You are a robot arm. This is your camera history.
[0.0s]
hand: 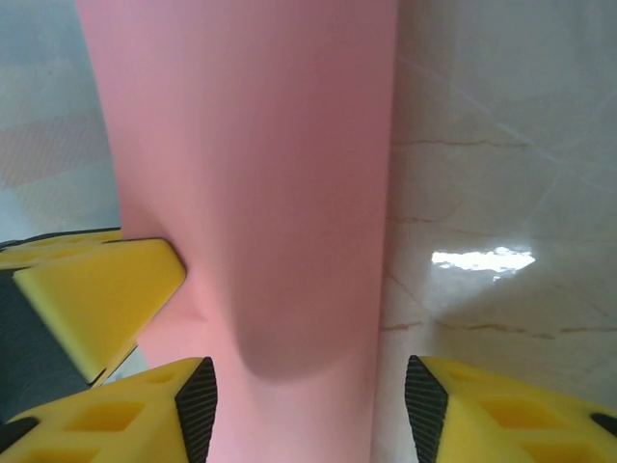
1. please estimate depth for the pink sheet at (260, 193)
About 0.097 metres.
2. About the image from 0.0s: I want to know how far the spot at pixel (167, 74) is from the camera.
About 0.096 metres.
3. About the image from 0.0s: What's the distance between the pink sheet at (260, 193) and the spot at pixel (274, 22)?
About 0.039 metres.
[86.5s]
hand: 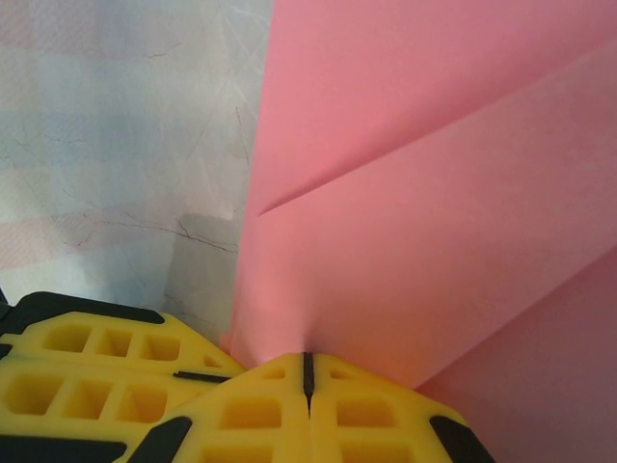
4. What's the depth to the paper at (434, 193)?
About 0.067 metres.
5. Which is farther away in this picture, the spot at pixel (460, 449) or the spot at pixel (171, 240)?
The spot at pixel (171, 240).
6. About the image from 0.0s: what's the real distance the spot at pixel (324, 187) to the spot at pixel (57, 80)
About 0.142 metres.
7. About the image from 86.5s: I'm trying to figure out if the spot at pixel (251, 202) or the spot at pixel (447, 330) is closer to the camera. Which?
The spot at pixel (447, 330).
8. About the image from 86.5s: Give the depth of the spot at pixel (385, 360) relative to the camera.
About 0.078 metres.
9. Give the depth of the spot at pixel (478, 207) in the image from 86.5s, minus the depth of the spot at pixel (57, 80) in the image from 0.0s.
-0.097 metres.
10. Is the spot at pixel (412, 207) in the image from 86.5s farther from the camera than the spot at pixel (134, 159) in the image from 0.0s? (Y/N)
N.
